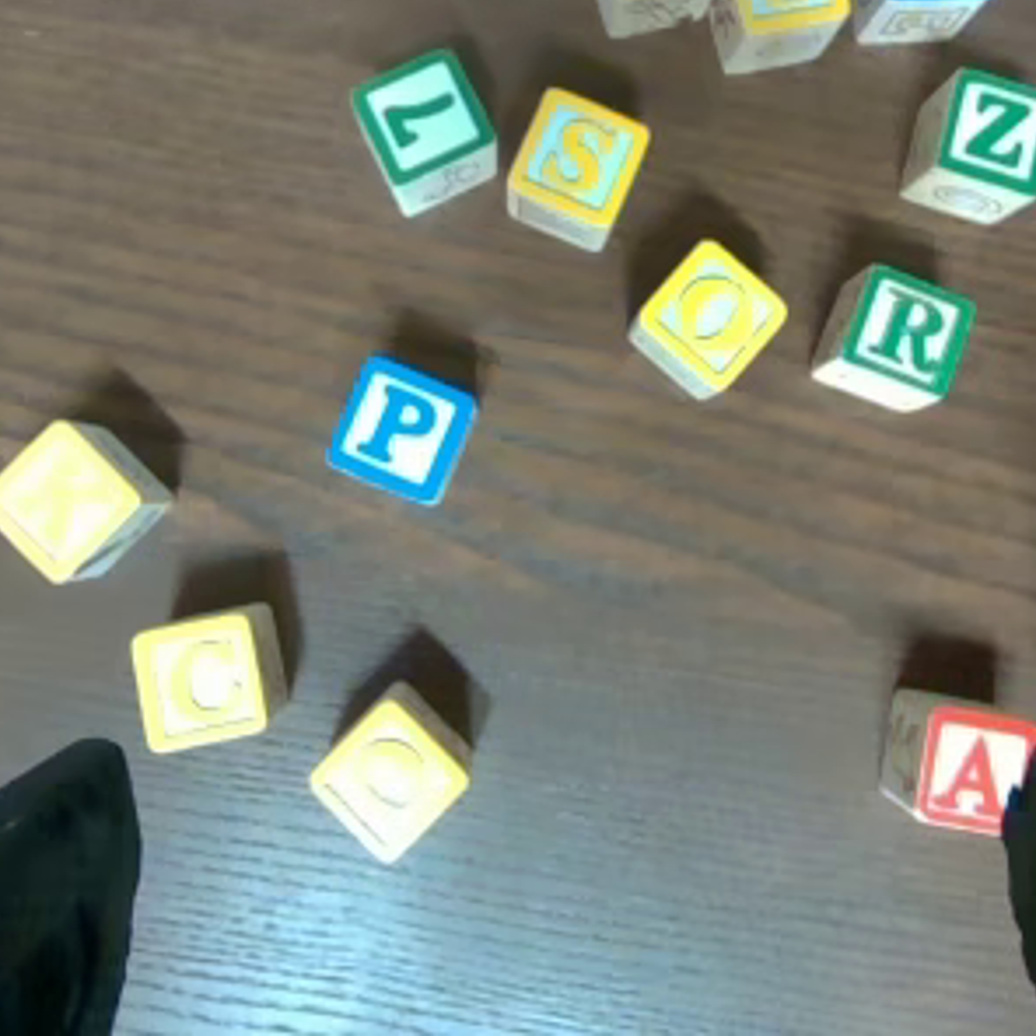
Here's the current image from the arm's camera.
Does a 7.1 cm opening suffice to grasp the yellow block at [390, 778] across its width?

Yes.

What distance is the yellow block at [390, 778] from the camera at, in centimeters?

28.3 cm.

